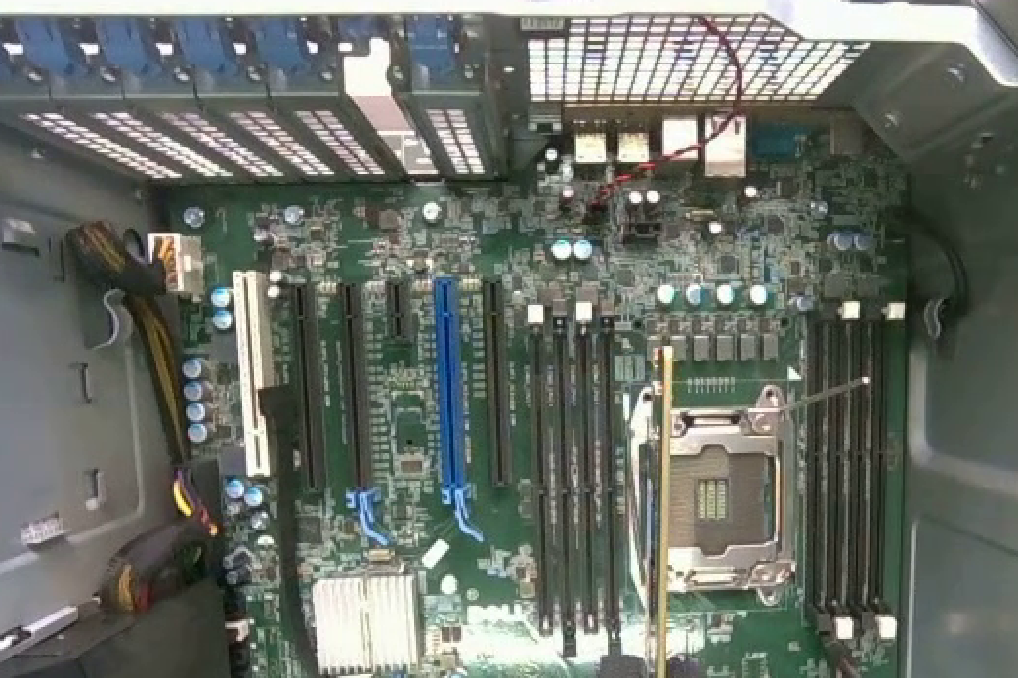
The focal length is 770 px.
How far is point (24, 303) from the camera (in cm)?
24.8
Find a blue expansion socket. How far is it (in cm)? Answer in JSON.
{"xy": [454, 428], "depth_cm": 34.0}
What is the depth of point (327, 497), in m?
0.348
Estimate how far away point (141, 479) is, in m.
0.315
